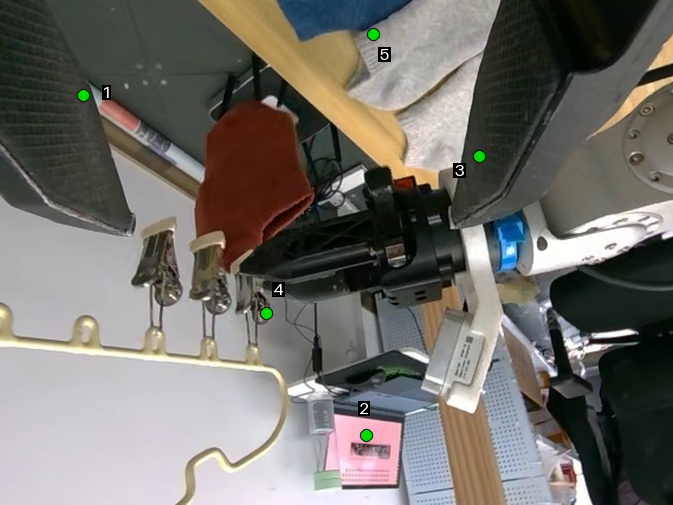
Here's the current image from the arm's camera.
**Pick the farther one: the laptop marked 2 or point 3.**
The laptop marked 2 is the more distant one.

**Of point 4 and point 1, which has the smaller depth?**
Point 1, I think.

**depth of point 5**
About 36 centimetres from the camera.

